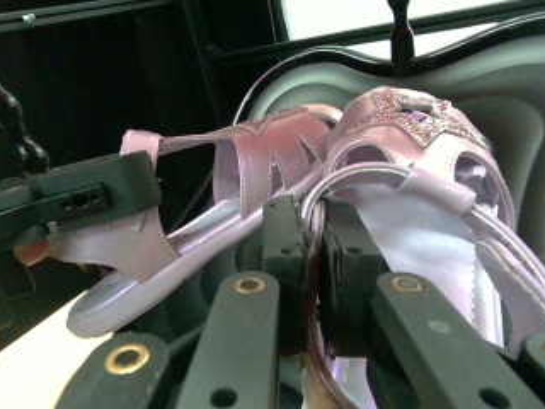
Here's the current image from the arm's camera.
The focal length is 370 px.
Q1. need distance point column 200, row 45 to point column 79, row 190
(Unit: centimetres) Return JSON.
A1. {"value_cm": 130.4}

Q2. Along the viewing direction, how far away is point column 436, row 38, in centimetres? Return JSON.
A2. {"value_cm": 87.2}

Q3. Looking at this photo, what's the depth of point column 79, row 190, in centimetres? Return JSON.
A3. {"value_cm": 14.0}

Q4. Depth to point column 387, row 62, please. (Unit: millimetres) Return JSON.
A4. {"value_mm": 271}

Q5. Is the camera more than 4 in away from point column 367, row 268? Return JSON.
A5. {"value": false}

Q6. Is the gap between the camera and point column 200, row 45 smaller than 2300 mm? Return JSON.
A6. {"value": true}

